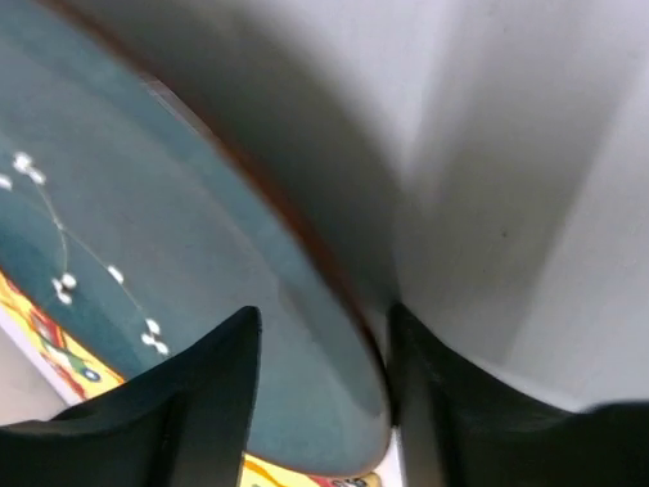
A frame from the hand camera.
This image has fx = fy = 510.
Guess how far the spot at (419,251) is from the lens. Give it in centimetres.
13.0
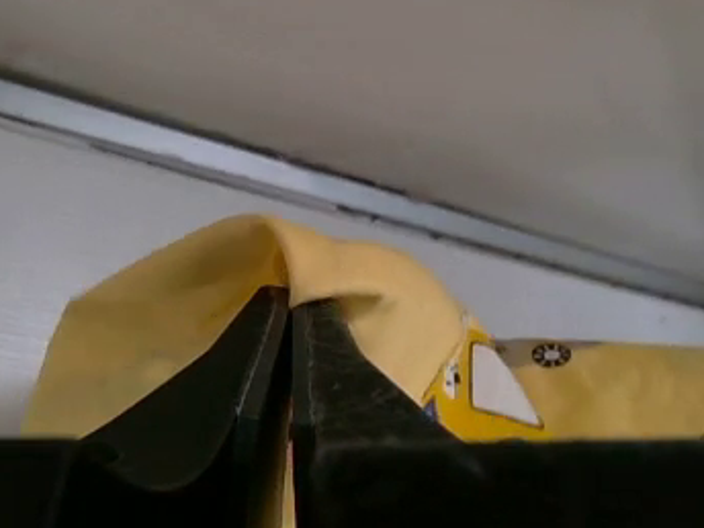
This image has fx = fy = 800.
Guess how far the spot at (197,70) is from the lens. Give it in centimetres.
44.5
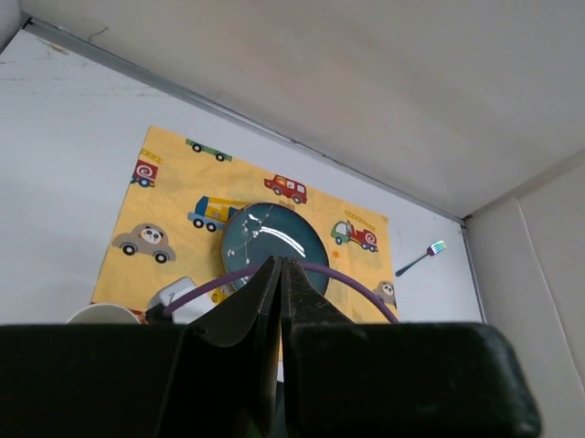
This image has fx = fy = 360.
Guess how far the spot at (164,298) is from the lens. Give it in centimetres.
29.3
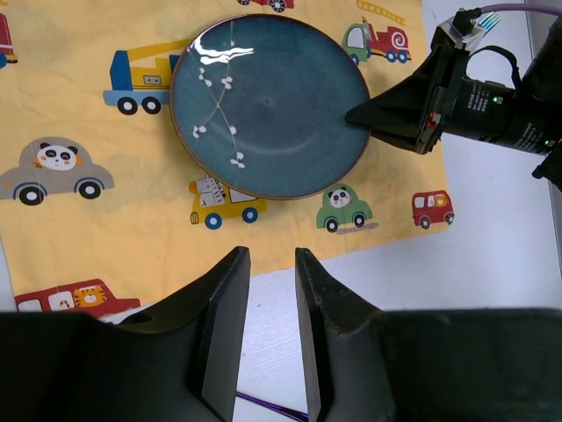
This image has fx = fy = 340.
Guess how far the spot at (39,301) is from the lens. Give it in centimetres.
30.0
